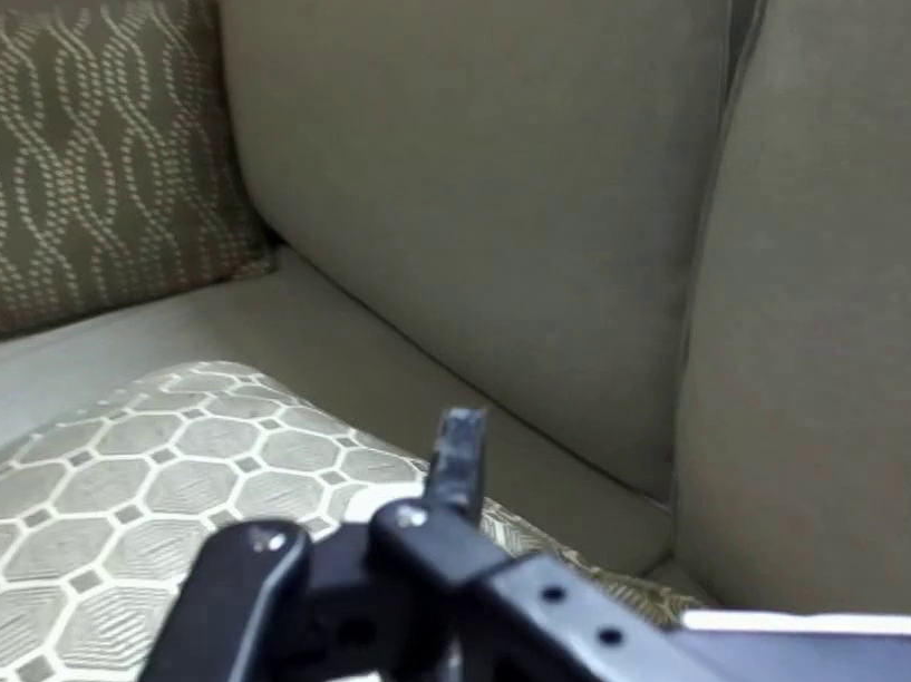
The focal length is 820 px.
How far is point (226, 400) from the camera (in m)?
0.48
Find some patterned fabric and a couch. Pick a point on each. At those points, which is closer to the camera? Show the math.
Patterned fabric: pixel (55, 204), depth ~ 81.6 cm
Couch: pixel (734, 215), depth ~ 39.9 cm
Depths: 39.9 < 81.6
Closer to the camera: couch
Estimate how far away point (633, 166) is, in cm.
47.2
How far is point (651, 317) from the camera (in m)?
0.49
